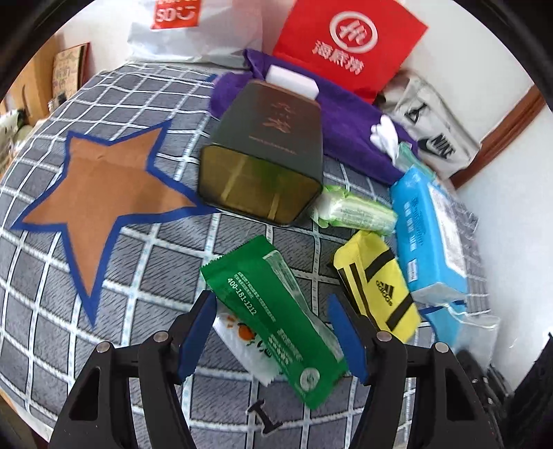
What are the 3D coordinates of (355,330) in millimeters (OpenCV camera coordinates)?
(35, 39, 80)

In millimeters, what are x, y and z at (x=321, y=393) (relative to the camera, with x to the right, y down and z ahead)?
(35, 111, 122)

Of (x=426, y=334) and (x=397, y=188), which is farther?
(x=397, y=188)

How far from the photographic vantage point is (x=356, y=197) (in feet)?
0.49

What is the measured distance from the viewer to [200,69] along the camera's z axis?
24.6cm

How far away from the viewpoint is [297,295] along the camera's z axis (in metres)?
0.13

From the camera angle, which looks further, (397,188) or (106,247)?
(397,188)

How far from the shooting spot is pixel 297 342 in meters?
0.13

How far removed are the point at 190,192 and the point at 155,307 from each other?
0.300 feet

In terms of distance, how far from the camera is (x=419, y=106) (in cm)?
31.2

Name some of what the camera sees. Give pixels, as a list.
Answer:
- grey checked blanket [52, 345]

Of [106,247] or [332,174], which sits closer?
[106,247]

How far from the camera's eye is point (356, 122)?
0.32 metres

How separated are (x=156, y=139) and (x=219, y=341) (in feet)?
0.61

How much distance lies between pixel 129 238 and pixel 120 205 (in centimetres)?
3.1

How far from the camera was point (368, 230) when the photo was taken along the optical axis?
16.4 cm

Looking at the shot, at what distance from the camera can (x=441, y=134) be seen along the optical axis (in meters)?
0.33

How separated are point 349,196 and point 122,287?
6.67 inches
